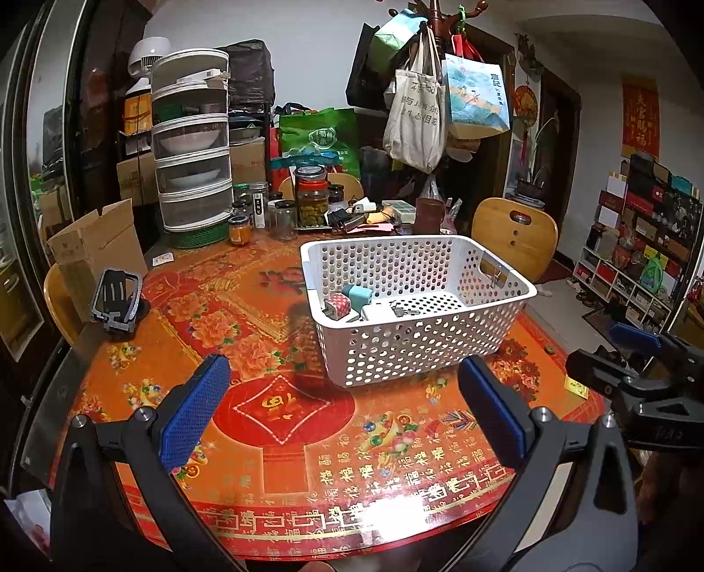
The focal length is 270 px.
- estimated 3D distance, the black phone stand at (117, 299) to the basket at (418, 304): 22.5 in
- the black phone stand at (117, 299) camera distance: 14.7 in
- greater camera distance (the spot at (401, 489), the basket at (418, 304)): the basket at (418, 304)
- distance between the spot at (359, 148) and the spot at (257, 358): 48.4 in
